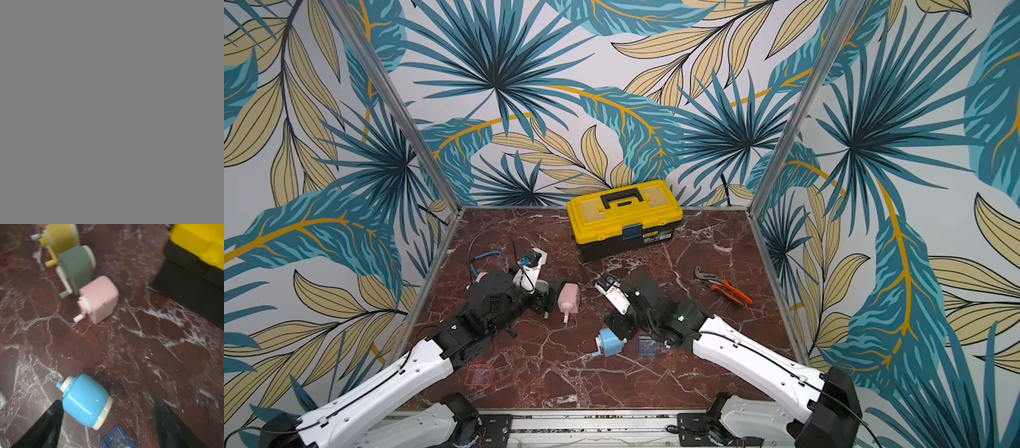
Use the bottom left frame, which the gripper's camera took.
Prompt: is the gripper right of the yellow sharpener at <59, 239>
(A) Yes
(B) No
Response: (A)

Prompt: Distance between end-effector fingertips and the green sharpener at <75, 268>?
(A) 6.2 centimetres
(B) 3.1 centimetres
(C) 12.4 centimetres
(D) 25.1 centimetres
Response: (D)

Prompt: In the wrist image, what vertical offset does the yellow sharpener at <59, 239> have from the end effector's pointing axis?
(A) up by 14.0 centimetres
(B) down by 14.0 centimetres
Response: (A)

Prompt: Along the approach vector, what's the offset from the TCP to the yellow sharpener at <59, 239>?
(A) 52.3 centimetres
(B) 8.1 centimetres
(C) 15.1 centimetres
(D) 28.1 centimetres
Response: (D)

